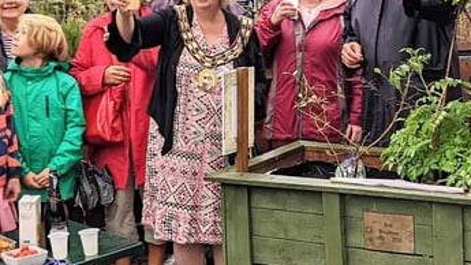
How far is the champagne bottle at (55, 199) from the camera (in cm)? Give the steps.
Edge pixels: (54, 171), (58, 230)
True size: about 29.5 cm
Size in pixels = sqrt((58 - 54)^2 + (230 - 171)^2) = 59 px
Focal length: about 820 px
Distance = focal length * true size / size in pixels = 820 * 29.5 / 59 = 410.0 cm
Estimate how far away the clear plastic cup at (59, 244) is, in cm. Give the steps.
Edge pixels: (59, 230), (58, 260)
True size: about 13.3 cm
Size in pixels = sqrt((59 - 58)^2 + (260 - 230)^2) = 30 px
Distance = focal length * true size / size in pixels = 820 * 13.3 / 30 = 363.5 cm
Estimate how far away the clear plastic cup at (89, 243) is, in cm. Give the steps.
Edge pixels: (88, 227), (88, 257)
True size: about 13.3 cm
Size in pixels = 257 - 227 = 30 px
Distance = focal length * true size / size in pixels = 820 * 13.3 / 30 = 363.5 cm
